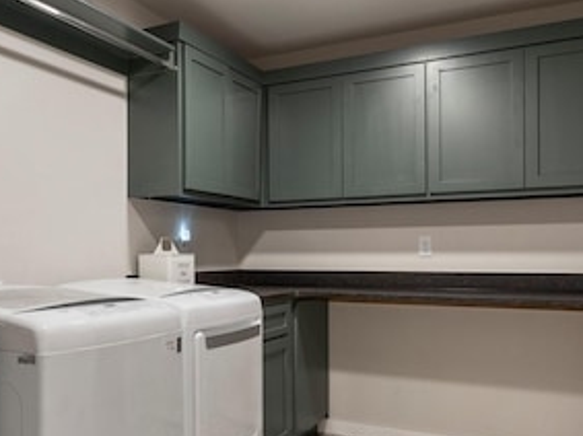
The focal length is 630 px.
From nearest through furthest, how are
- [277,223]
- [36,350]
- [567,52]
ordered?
[36,350]
[567,52]
[277,223]

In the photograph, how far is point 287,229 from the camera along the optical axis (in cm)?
422

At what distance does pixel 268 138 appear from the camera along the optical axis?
13.1 feet

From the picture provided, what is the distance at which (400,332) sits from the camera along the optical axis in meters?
3.92

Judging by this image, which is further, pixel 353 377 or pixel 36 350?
pixel 353 377

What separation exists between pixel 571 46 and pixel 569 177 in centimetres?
64

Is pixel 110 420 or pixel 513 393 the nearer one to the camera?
pixel 110 420

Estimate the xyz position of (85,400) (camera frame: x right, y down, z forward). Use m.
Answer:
(-0.55, 0.49, 1.59)

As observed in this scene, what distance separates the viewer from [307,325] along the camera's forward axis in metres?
3.70

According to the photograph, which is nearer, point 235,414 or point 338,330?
point 235,414

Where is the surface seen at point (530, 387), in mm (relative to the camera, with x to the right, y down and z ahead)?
(1250, 930, 3683)

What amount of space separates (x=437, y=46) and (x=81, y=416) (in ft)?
9.31

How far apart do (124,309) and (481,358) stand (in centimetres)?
252

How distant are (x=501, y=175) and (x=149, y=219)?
182cm

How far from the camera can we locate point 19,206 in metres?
2.39

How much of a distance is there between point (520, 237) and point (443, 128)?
738 millimetres

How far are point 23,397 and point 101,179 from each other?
5.20ft

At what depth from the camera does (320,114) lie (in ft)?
12.7

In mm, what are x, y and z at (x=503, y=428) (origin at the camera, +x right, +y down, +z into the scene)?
(1130, 1172, 3707)

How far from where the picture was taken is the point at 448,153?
362 cm

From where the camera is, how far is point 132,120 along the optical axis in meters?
3.13

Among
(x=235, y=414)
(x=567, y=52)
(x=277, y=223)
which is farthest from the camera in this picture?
(x=277, y=223)

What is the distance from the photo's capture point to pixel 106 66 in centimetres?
298
